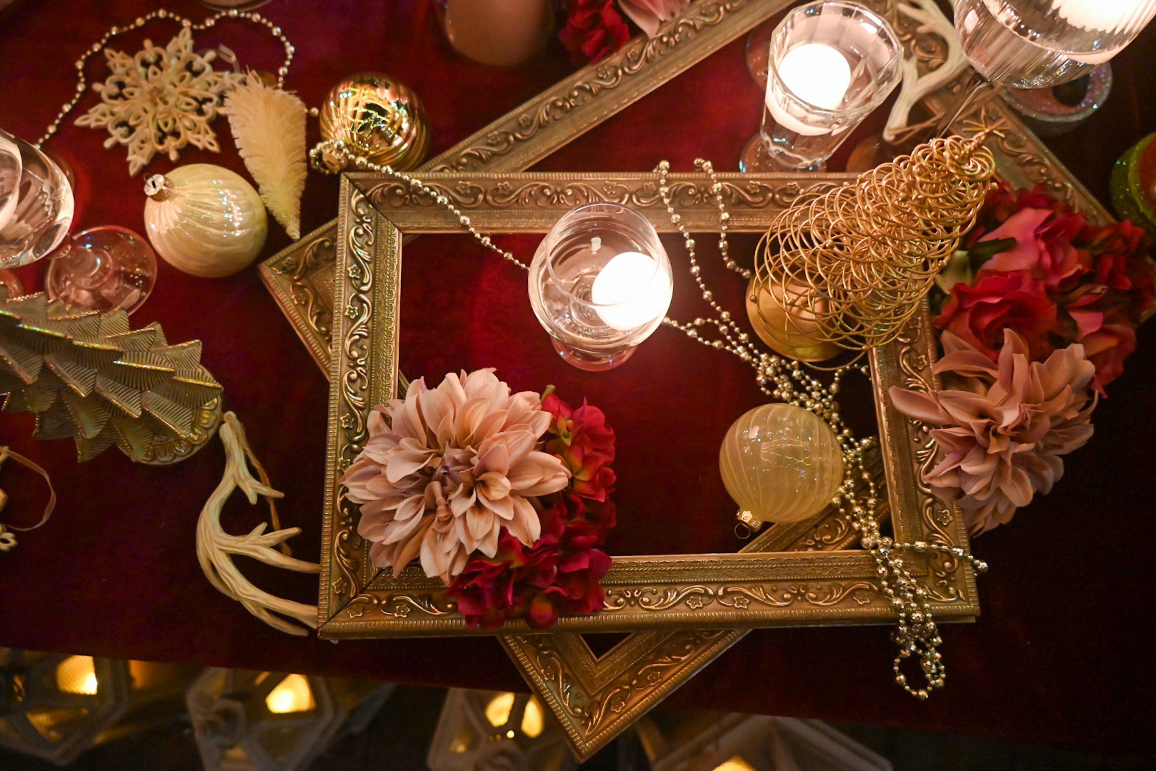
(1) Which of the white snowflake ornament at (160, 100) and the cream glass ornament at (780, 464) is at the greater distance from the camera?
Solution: The white snowflake ornament.
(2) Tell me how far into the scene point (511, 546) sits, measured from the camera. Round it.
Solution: About 0.49 metres.
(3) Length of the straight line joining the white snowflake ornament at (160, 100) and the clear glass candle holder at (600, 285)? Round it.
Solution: About 0.35 metres.
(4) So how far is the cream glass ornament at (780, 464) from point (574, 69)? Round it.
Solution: About 0.32 metres.
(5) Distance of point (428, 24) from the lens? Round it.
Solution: About 0.68 metres.
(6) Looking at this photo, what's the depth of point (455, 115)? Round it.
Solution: About 0.66 metres.
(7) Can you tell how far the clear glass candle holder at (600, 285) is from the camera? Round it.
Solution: About 0.56 metres.
